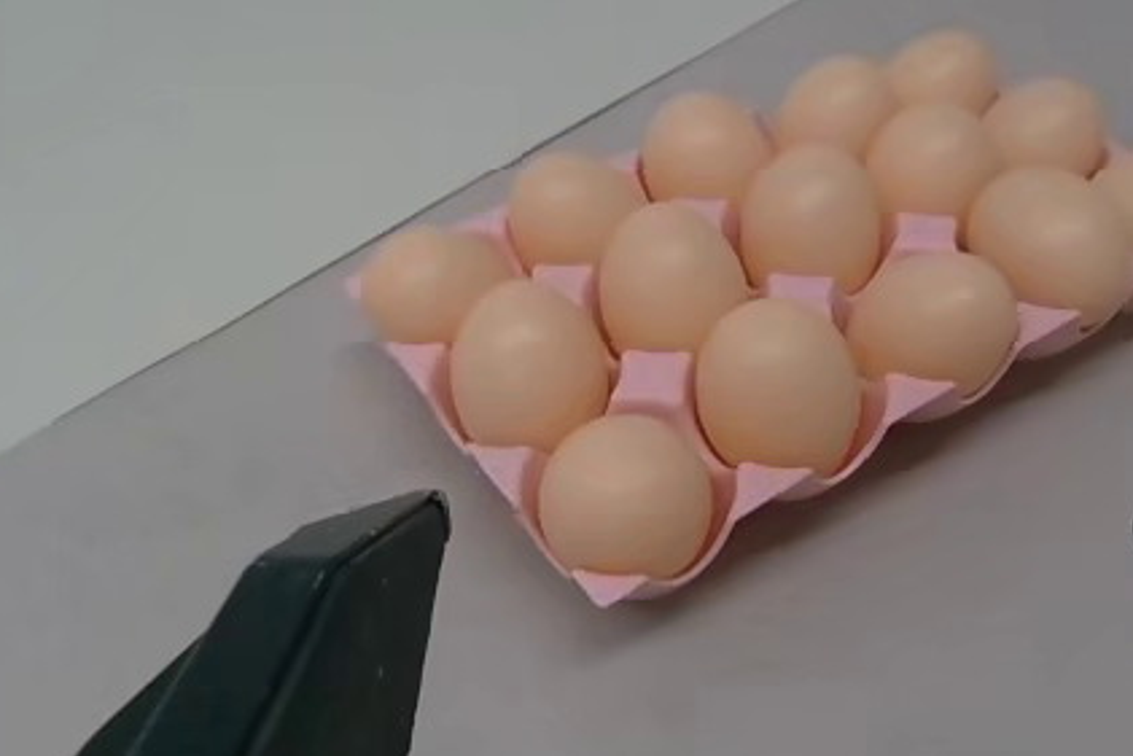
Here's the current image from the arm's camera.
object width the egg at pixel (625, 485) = 0.038 m.
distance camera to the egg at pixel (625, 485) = 0.230 m.
